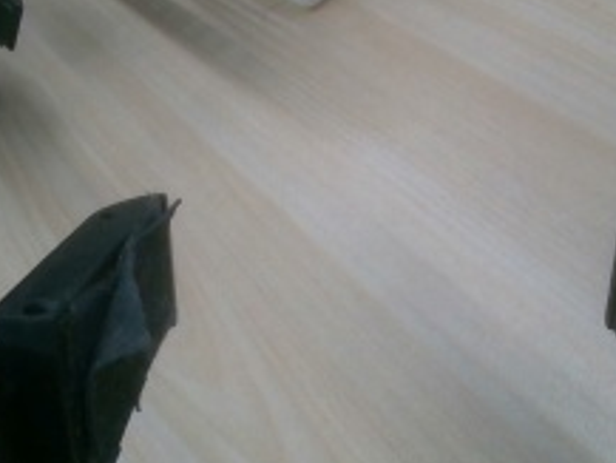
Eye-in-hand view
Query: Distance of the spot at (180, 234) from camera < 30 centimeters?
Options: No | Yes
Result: Yes
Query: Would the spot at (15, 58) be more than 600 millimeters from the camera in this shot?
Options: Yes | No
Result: No
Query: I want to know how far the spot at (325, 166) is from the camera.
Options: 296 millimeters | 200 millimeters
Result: 200 millimeters
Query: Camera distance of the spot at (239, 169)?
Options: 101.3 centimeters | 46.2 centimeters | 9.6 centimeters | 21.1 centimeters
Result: 21.1 centimeters
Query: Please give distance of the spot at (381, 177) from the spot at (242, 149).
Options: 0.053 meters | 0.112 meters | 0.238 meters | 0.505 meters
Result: 0.053 meters
